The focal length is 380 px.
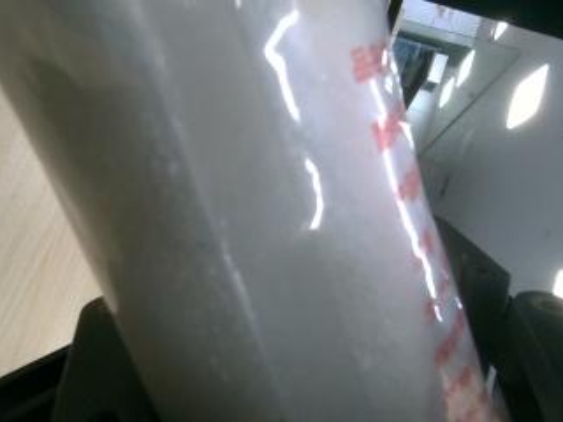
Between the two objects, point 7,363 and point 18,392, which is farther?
point 7,363

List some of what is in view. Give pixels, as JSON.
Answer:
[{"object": "bag", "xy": [270, 231]}]

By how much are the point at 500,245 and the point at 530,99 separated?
1.18 metres

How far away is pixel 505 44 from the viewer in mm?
3234

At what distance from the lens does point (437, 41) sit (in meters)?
3.29

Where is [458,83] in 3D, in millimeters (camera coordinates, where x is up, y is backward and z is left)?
(1133, -3416, -1566)

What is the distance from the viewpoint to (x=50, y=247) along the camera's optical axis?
275 millimetres

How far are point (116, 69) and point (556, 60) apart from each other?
370.5 centimetres

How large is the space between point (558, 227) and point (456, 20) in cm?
184.5

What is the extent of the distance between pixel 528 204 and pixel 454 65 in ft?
4.44

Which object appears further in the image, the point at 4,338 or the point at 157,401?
the point at 4,338

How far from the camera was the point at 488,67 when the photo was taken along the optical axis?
3.34 meters

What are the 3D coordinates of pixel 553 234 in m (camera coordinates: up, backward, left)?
(-0.165, -2.695, -1.893)

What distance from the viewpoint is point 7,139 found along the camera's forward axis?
0.686ft

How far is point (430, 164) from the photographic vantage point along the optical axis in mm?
3747

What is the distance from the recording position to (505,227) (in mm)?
3047

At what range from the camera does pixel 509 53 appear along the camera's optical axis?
3.25m

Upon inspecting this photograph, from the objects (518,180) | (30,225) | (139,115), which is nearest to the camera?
(139,115)
